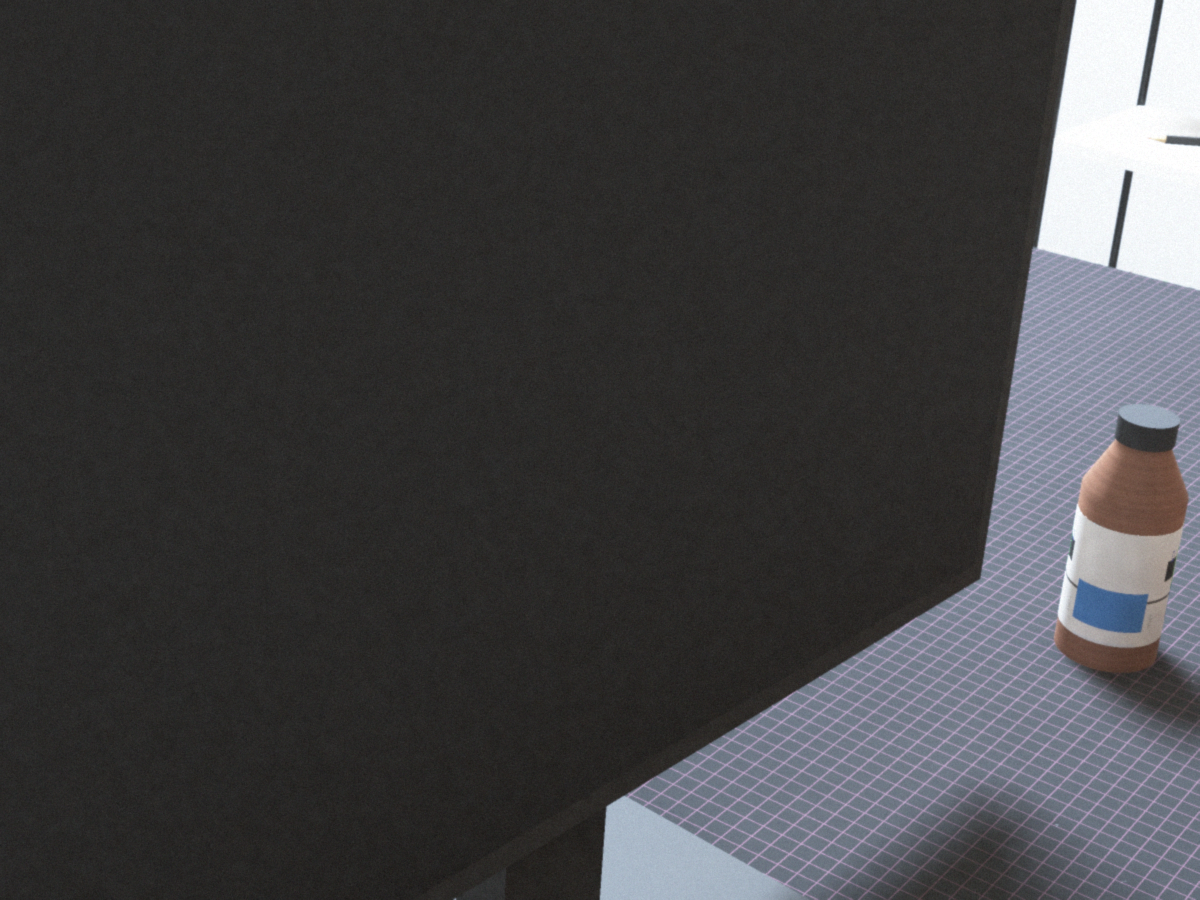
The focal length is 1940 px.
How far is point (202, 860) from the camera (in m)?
0.567
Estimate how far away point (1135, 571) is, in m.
0.975
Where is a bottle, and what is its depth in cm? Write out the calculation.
Pixel: (1124, 546)
Edges: (1099, 669), (1152, 406)
Size in the image = sqrt((1152 - 1099)**2 + (669 - 406)**2) = 268 px
Real size ~ 13.9 cm
Depth = focal length * real size / size in the image = 1940 * 13.9 / 268 = 100.6 cm
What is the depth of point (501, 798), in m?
0.671
